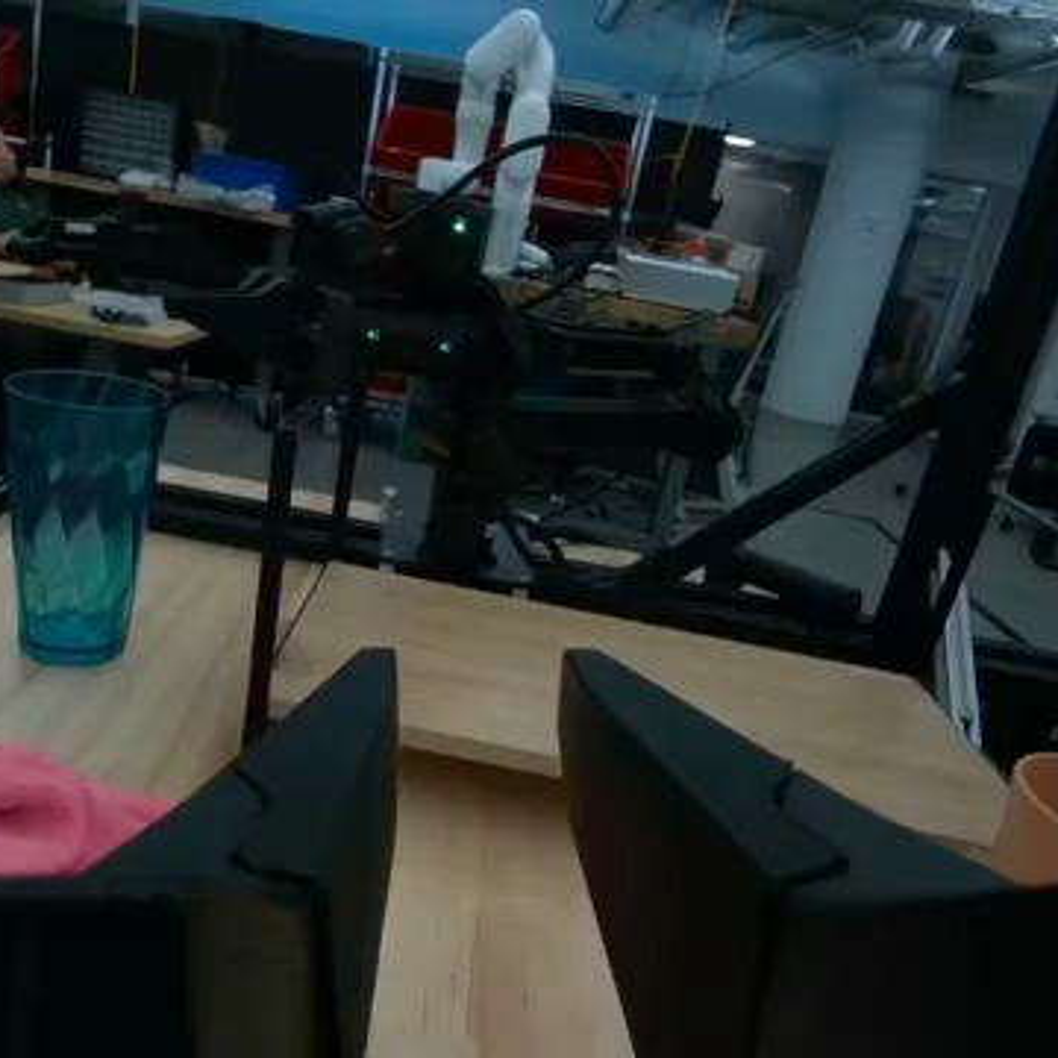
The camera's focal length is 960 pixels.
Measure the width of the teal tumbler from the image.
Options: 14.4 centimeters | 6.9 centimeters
6.9 centimeters
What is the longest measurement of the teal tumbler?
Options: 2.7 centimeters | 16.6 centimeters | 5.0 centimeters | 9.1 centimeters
16.6 centimeters
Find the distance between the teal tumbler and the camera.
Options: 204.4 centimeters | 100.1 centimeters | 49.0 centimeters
49.0 centimeters
